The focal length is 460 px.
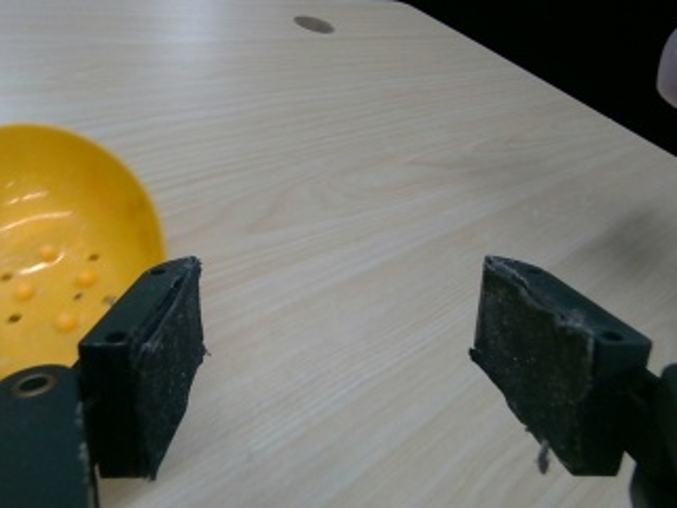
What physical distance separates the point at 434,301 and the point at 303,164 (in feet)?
0.442

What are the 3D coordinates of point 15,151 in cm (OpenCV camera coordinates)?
(-12.4, -4.0, 16.7)

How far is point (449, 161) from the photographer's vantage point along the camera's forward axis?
392mm

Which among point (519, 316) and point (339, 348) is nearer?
point (519, 316)

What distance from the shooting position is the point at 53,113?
0.282 metres

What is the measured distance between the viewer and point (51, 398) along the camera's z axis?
0.059 meters

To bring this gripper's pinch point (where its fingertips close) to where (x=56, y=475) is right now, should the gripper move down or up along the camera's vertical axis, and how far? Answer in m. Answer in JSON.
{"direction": "down", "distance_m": 0.016}

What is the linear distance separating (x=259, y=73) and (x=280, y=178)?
0.544 feet

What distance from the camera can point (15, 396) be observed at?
0.059 m

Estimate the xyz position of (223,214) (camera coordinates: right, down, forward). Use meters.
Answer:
(-0.066, -0.022, 0.259)

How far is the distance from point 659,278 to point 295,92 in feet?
1.064

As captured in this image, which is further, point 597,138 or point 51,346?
point 597,138

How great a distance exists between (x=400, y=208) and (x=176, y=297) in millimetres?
249

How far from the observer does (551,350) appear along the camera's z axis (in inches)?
3.11

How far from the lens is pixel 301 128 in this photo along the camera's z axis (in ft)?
1.184

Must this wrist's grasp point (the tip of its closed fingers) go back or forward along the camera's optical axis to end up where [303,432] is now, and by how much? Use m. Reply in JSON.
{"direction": "forward", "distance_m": 0.068}

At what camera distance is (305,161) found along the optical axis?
326 millimetres

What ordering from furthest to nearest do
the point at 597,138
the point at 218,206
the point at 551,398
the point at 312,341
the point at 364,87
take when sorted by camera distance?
the point at 597,138 → the point at 364,87 → the point at 218,206 → the point at 312,341 → the point at 551,398

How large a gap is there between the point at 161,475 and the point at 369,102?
36.8 cm

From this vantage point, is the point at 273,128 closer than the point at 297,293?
No

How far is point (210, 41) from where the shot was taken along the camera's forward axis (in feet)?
1.448

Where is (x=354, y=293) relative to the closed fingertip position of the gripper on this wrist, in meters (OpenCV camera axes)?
(0.007, 0.013, 0.133)

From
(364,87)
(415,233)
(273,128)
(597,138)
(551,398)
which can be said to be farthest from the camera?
(597,138)

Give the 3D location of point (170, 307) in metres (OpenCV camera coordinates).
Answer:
(-0.030, 0.010, 0.079)

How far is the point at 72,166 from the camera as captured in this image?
0.582 feet

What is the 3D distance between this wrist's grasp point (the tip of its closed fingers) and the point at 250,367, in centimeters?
9.9

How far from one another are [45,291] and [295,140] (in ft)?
0.722
